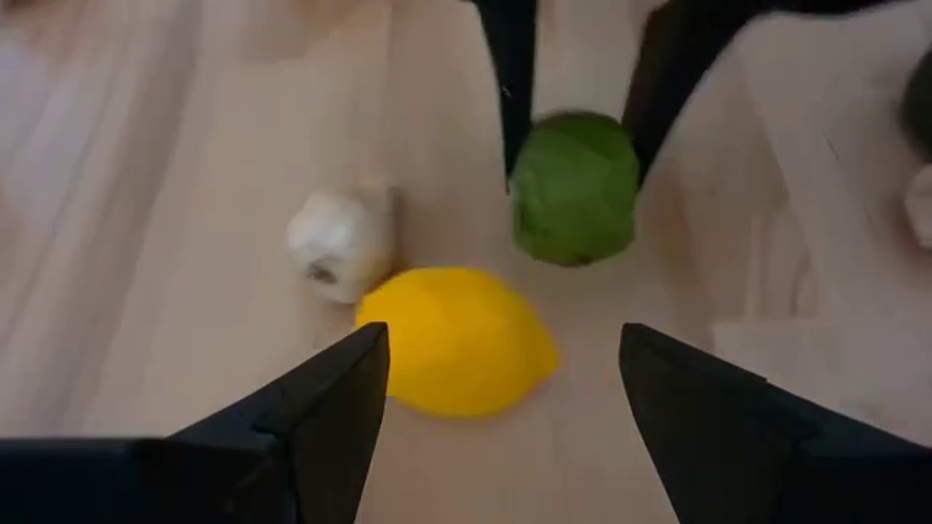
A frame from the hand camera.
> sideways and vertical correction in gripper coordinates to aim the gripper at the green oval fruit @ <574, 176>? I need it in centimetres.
Right 2.1cm / up 3.2cm
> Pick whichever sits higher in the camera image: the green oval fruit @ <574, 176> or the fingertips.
The green oval fruit @ <574, 176>
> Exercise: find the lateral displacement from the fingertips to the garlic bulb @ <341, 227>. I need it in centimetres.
Left 5.6cm
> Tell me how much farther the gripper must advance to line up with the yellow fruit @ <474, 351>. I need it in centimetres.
~3.1cm
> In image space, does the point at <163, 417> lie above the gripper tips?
No
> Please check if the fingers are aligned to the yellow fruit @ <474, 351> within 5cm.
Yes
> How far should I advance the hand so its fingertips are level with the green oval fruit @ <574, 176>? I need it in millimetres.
~47mm
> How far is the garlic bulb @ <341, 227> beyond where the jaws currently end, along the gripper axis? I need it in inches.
~2.7in
